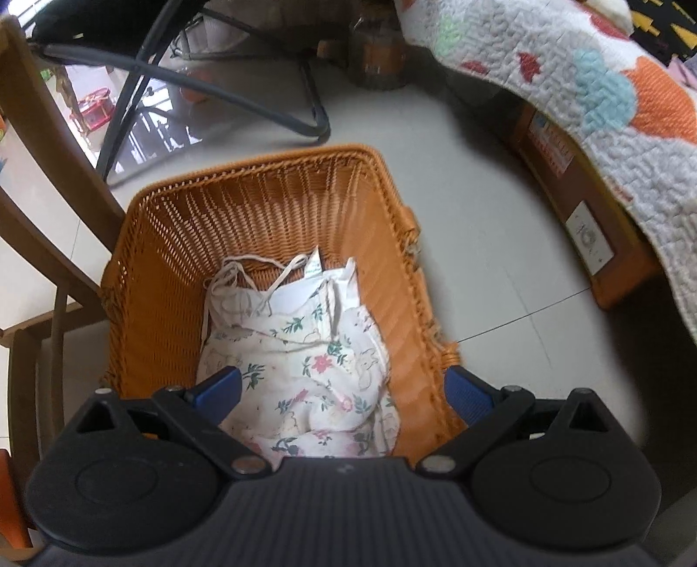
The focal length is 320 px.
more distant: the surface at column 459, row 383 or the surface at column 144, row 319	The surface at column 144, row 319
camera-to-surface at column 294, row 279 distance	431 mm
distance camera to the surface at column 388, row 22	552 mm
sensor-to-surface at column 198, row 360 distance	389 mm
